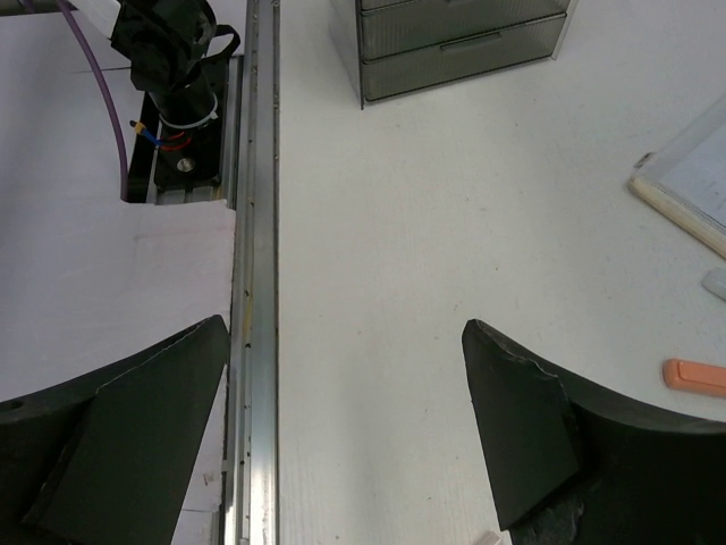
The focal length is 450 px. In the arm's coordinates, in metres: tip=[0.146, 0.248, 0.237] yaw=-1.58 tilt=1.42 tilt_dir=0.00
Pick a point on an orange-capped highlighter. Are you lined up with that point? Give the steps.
Orange-capped highlighter: pixel (694, 377)
Where the gripper would land if lowered vertically: (359, 446)
Gap right in the picture ≈ 0.258 m
Gap up in the picture ≈ 0.047 m
Picture right, in the arm's axes = (cos(yaw), sin(yaw)) = (cos(-1.58), sin(-1.58)) = (-0.009, -1.000)
Picture up, in the arm's axes = (-sin(yaw), cos(yaw)) = (1.000, -0.009)
Move = gap right × picture right + gap up × picture up = 0.258 × (-0.009, -1.000) + 0.047 × (1.000, -0.009) = (0.045, -0.258) m
Goal = tip + move = (0.146, 0.248) + (0.045, -0.258) = (0.191, -0.010) m
Distance to move = √(0.045² + (-0.258)²) = 0.262 m
Lined up (within 0.02 m)? 0.262 ≥ 0.02, so no
